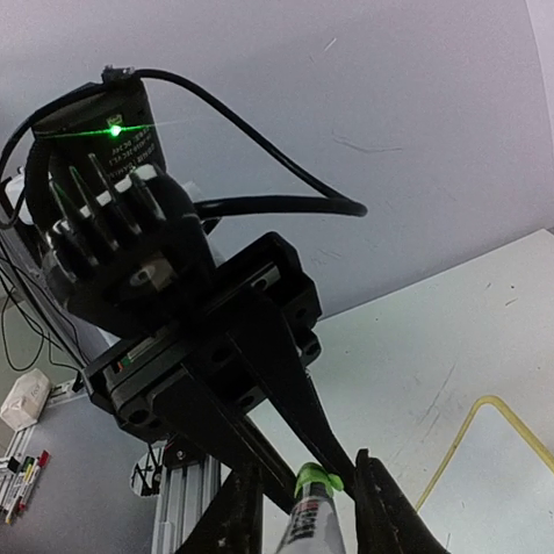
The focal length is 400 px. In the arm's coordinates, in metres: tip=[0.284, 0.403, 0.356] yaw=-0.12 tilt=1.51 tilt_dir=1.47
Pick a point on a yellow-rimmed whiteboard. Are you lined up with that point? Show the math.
Yellow-rimmed whiteboard: pixel (501, 496)
Where the gripper would land if it went straight down: below the image
Error right in the image: about 0.081 m
Error up in the image: about 0.067 m
Image right, in the arm's axes = (cos(yaw), sin(yaw)) = (cos(-0.12), sin(-0.12)) = (0.993, -0.120)
Image up, in the arm's axes = (-sin(yaw), cos(yaw)) = (0.120, 0.993)
Move = error right * image right + error up * image up = 0.081 * (0.993, -0.120) + 0.067 * (0.120, 0.993) = (0.088, 0.057) m
New position = tip + move = (0.284, 0.403) + (0.088, 0.057) = (0.372, 0.460) m
Distance to move = sqrt(0.088^2 + 0.057^2) = 0.105 m
Lined up (within 0.02 m)? 0.105 >= 0.02, so no
